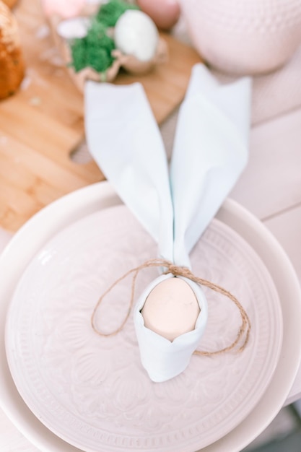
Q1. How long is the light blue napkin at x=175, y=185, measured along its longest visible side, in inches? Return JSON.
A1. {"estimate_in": 10.6}

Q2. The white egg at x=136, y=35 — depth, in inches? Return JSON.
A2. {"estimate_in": 28.6}

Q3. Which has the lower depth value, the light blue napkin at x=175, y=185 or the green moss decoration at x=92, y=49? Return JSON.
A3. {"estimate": "light blue napkin"}

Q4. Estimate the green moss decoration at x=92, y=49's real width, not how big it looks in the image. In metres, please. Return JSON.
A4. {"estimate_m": 0.051}

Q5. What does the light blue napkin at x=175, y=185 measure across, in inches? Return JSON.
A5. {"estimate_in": 4.4}

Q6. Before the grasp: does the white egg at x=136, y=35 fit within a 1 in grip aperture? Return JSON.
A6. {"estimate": false}

